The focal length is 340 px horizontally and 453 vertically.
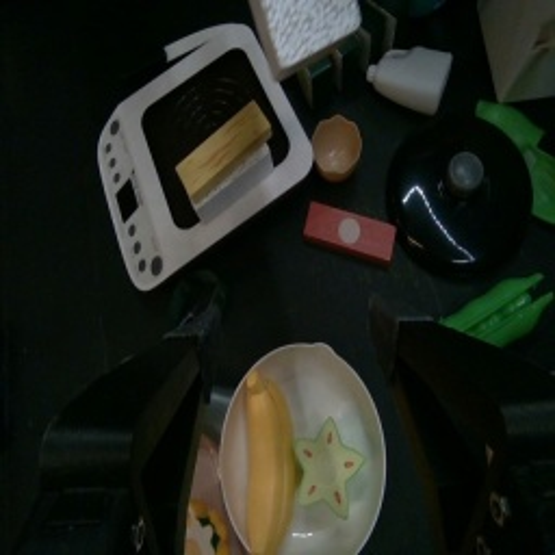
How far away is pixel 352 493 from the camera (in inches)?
9.34

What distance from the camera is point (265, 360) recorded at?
10.28 inches

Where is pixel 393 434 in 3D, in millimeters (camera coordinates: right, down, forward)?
(86, 87, 251)

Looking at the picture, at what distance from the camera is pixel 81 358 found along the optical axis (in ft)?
1.01

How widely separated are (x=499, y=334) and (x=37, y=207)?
0.45 meters

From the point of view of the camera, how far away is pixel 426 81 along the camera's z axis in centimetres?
30.1

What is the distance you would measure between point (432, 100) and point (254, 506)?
0.29 meters

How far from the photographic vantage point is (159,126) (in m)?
0.33

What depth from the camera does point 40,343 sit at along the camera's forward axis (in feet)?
1.04

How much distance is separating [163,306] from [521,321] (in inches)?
11.19

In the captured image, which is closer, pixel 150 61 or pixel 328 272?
pixel 328 272

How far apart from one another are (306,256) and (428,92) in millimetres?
154

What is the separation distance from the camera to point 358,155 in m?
0.29

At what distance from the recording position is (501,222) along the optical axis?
10.69 inches

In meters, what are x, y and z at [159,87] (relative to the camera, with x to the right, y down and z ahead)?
(-0.118, -0.143, 0.338)

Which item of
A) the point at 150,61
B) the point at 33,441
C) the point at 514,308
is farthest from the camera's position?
the point at 150,61

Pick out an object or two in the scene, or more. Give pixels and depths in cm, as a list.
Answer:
- tan slab (224, 152): 26.4 cm

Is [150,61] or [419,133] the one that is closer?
[419,133]
